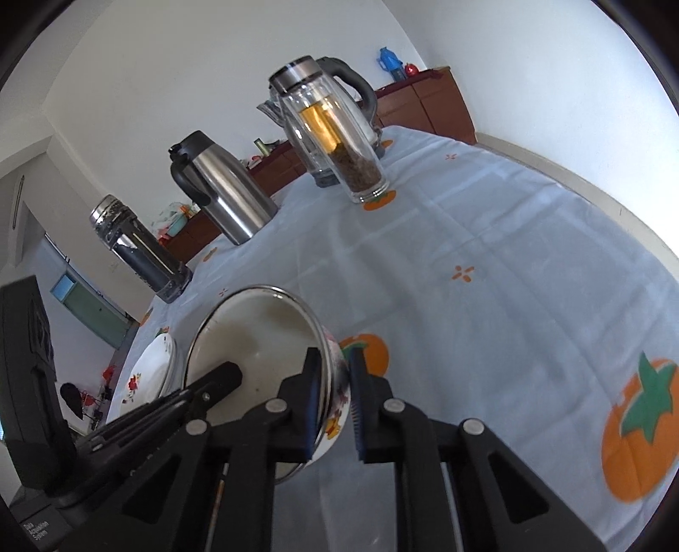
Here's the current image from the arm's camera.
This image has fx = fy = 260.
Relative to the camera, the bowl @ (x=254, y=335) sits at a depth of 15.7 cm.
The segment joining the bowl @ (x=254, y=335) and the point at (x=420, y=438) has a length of 12.1 cm.
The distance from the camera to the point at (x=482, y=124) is 159.9 cm.
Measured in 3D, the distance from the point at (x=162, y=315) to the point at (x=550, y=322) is 73.7 cm.
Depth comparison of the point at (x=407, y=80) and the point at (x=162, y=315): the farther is the point at (x=407, y=80).
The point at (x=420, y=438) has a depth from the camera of 6.2 cm.
